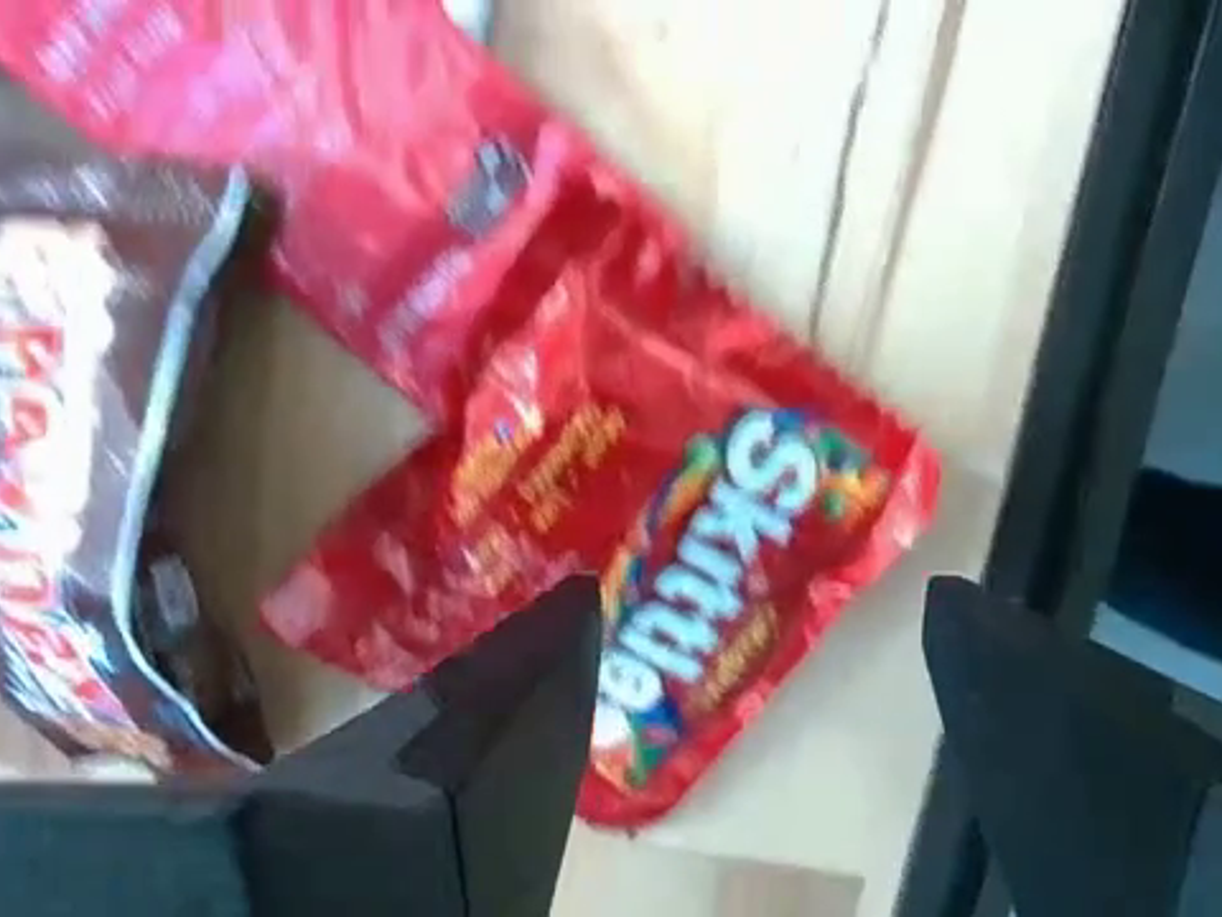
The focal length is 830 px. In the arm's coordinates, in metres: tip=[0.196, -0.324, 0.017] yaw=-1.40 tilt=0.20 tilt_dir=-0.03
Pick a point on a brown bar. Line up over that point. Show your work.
Brown bar: at (70, 459)
Where the gripper would land: (745, 571)
Gap right in the picture ≈ -0.093 m
Gap up in the picture ≈ 0.020 m
Picture right, in the arm's axes = (cos(yaw), sin(yaw)) = (cos(-1.40), sin(-1.40)) = (0.170, -0.985)
Picture up, in the arm's axes = (-sin(yaw), cos(yaw)) = (0.985, 0.170)
Move = gap right × picture right + gap up × picture up = -0.093 × (0.170, -0.985) + 0.020 × (0.985, 0.170) = (0.004, 0.095) m
Target = tip + move = (0.196, -0.324) + (0.004, 0.095) = (0.200, -0.229) m
Distance to move = √(0.004² + 0.095²) = 0.095 m
Lined up already (within 0.02 m)? 0.095 ≥ 0.02, so no
